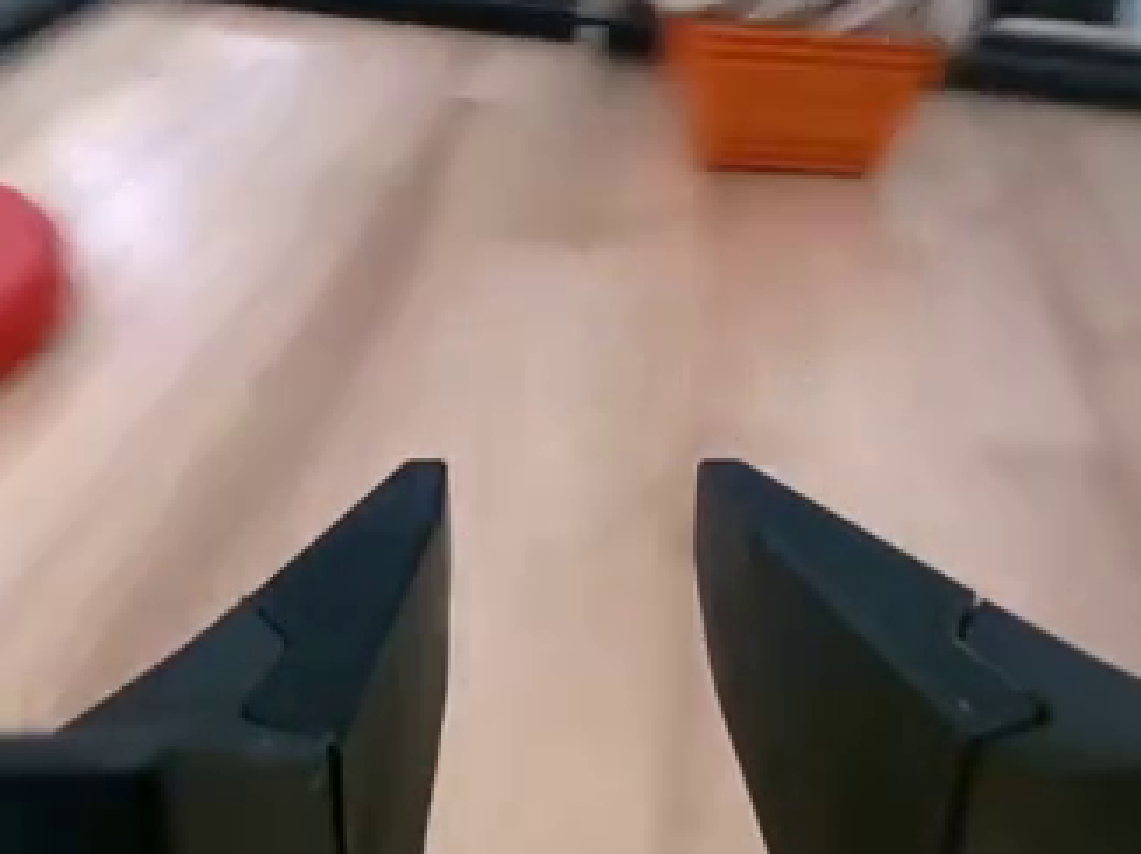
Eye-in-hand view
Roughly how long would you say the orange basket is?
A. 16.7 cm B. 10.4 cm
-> B. 10.4 cm
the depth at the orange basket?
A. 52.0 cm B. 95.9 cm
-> A. 52.0 cm
